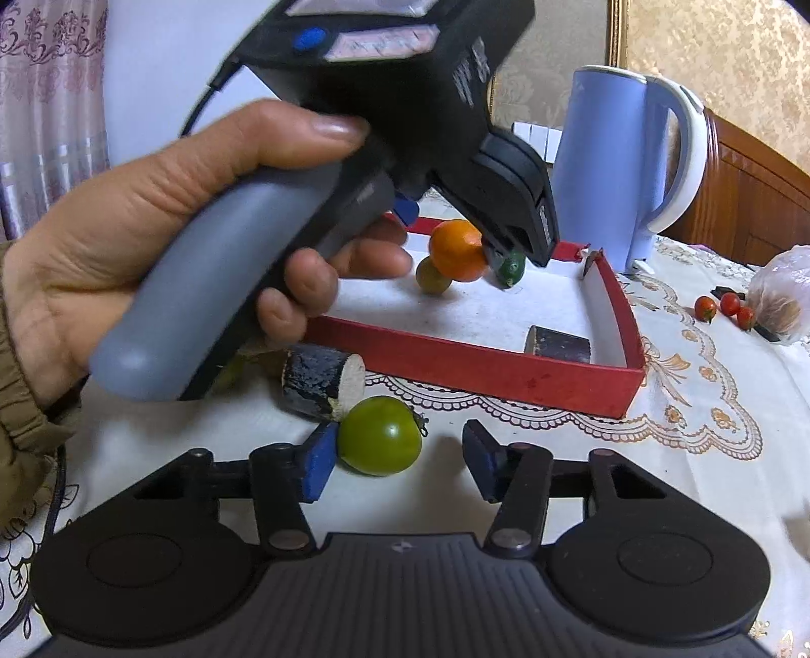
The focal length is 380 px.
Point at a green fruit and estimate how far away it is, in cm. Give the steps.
Position in the image: (378, 435)
Endpoints: (379, 396), (379, 475)
Span in pixels = 475 - 396 = 79 px
Real span ≈ 3.3 cm
Depth = focal length × real span / span in pixels = 380 × 3.3 / 79 = 15.9 cm
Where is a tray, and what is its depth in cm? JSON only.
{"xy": [468, 316], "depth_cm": 27.1}
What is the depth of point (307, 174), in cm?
9.9
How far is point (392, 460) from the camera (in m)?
0.146
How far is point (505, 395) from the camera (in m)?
0.198
